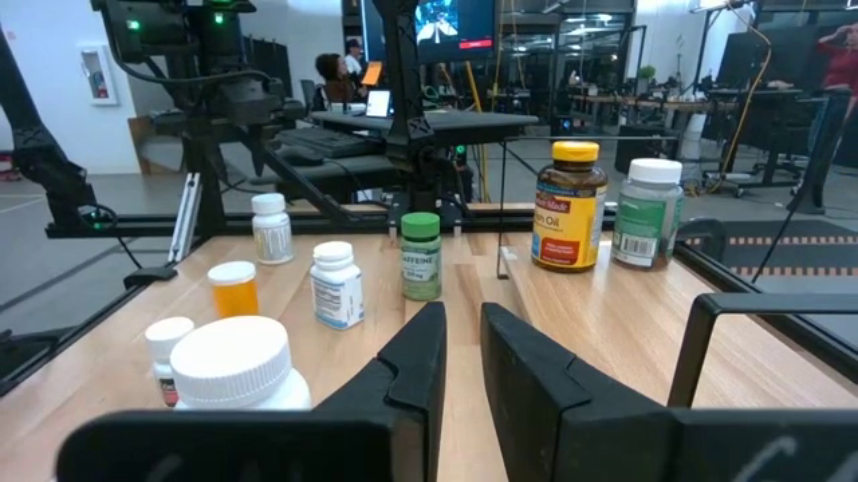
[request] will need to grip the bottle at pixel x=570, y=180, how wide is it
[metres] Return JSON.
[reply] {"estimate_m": 0.070}
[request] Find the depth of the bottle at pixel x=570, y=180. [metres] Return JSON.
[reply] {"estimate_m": 0.444}
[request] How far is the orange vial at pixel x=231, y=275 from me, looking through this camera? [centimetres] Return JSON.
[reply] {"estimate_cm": 43.0}
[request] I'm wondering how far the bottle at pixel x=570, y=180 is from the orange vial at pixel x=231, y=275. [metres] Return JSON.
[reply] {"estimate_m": 0.354}
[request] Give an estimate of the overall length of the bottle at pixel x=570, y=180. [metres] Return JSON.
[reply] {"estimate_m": 0.137}
